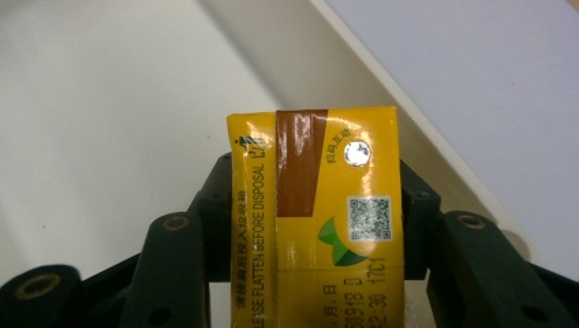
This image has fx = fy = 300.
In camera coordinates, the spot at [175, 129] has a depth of 0.185 m.
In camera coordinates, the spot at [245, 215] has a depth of 0.076 m.
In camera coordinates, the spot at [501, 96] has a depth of 0.195 m.
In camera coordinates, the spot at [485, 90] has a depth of 0.196 m.
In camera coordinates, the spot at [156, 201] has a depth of 0.175 m.
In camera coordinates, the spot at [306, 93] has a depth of 0.179 m.
